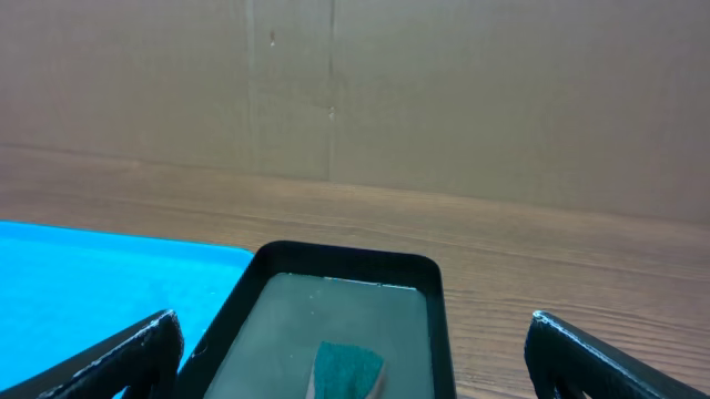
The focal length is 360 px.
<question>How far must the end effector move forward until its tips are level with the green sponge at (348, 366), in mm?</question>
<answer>Roughly 128 millimeters</answer>
